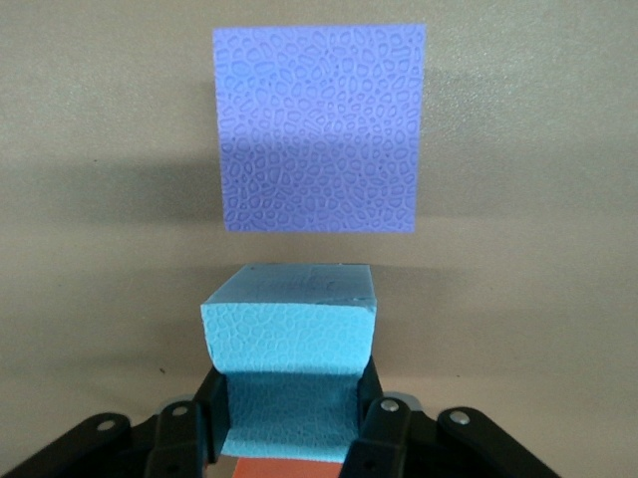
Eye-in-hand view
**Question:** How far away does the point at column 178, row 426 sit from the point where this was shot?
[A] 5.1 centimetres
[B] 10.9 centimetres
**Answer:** B

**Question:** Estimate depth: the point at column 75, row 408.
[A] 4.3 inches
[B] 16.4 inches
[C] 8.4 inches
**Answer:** C

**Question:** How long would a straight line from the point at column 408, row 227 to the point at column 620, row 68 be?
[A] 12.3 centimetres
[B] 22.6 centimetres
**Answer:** A

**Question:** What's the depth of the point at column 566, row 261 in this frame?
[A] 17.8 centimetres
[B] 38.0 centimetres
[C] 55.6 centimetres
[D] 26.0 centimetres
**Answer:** A

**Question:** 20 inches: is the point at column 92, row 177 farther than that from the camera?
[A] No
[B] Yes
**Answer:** A

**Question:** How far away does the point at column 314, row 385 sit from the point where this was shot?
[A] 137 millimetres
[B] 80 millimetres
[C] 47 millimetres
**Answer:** A

